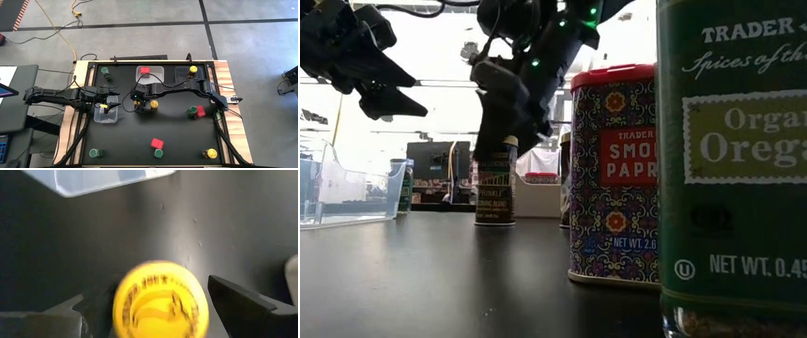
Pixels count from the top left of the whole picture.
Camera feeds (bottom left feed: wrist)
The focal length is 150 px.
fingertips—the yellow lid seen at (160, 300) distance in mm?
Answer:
around 35 mm
